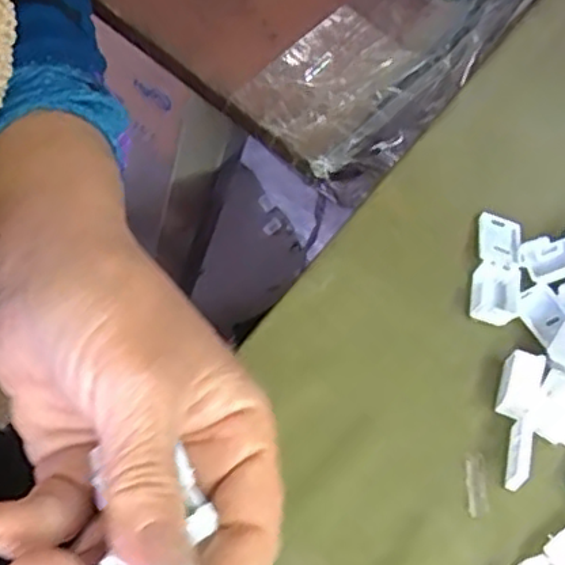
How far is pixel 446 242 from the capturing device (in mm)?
366

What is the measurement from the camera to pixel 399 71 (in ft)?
1.50

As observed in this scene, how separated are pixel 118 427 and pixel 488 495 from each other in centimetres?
17.2

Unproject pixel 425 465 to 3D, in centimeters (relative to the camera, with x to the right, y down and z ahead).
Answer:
(5.7, 7.2, 31.6)

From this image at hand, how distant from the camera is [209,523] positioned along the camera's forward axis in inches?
8.56

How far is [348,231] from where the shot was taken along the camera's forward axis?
0.36 meters

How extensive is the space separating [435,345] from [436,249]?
0.161 feet

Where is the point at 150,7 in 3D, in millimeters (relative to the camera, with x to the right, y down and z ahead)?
(-77, -160, 435)

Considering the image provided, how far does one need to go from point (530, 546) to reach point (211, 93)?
10.81 inches

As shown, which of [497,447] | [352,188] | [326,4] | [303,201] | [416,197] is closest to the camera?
[497,447]

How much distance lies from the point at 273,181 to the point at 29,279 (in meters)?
0.89

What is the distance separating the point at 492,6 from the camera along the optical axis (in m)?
0.48

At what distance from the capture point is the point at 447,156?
0.40m

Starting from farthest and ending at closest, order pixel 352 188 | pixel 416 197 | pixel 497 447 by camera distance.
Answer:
pixel 352 188 > pixel 416 197 > pixel 497 447

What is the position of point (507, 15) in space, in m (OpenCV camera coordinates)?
(0.138, -0.164, 0.477)

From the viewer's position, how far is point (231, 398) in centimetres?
23.3

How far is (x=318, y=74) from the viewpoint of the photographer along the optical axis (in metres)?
0.44

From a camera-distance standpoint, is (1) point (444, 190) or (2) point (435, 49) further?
(2) point (435, 49)

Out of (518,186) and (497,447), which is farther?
(518,186)

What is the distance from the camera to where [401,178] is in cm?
38.4

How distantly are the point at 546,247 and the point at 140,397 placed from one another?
0.740ft

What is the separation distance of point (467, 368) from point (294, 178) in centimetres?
75.0

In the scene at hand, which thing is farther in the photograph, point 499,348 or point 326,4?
point 326,4
